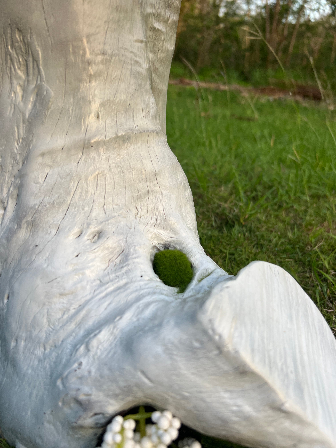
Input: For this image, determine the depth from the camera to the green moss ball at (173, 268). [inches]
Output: 16.5
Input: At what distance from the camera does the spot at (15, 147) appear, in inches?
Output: 17.9
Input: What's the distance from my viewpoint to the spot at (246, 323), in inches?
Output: 13.8
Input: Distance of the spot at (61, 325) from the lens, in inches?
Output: 15.2
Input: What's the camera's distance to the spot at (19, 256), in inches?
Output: 16.7
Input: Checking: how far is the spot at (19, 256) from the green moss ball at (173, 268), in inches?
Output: 4.6
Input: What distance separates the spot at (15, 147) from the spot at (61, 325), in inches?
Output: 6.2
